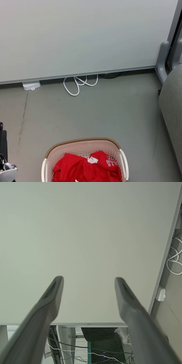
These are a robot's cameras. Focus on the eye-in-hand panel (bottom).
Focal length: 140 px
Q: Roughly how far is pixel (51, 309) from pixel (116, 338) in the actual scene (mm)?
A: 2181 mm
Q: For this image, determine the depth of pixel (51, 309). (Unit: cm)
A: 8.2 cm
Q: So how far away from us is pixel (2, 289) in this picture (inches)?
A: 32.8 in
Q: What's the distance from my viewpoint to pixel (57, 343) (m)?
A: 1.199 m
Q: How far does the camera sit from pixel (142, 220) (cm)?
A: 66.5 cm
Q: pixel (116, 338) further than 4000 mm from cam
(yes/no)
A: no
